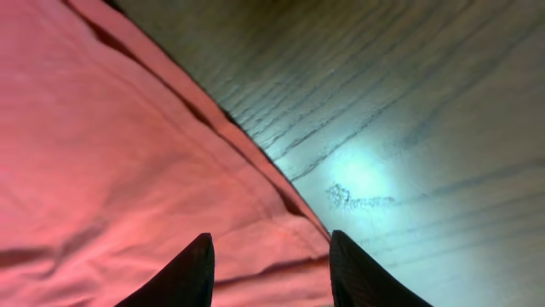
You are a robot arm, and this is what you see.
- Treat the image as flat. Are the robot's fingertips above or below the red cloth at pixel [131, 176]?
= Below.
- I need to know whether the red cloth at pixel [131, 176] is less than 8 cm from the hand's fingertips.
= No.
